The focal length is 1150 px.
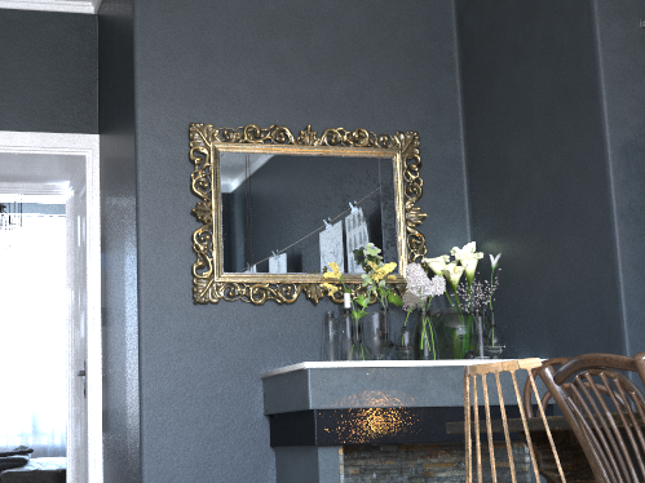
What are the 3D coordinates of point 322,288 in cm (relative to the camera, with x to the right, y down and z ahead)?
(0, 20, 486)

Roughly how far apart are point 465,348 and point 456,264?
0.52 metres

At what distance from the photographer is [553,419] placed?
263 centimetres

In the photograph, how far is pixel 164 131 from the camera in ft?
15.7

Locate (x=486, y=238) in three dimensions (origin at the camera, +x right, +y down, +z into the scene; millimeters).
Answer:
(703, -14, 5029)

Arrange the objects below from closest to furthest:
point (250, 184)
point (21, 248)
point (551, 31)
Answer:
1. point (551, 31)
2. point (250, 184)
3. point (21, 248)

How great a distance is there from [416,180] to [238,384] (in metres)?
1.22

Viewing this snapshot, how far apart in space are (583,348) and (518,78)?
1.17m

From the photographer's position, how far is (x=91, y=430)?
18.3ft

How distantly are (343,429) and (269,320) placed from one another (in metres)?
0.75

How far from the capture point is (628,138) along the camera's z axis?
4201 millimetres

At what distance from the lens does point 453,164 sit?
520 centimetres

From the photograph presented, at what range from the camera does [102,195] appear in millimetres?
5667

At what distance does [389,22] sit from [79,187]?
225 cm

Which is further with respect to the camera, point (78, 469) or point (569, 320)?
point (78, 469)

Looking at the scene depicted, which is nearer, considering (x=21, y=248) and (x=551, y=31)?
(x=551, y=31)

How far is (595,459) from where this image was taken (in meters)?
2.11

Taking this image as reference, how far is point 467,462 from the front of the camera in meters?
2.75

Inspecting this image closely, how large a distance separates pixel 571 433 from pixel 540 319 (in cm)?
158

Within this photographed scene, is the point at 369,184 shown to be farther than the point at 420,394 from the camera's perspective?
Yes

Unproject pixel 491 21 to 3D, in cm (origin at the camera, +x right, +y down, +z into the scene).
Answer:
(72, -95, 501)

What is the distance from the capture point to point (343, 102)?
5087 millimetres

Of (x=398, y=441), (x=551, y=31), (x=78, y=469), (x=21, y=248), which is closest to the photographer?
(x=398, y=441)
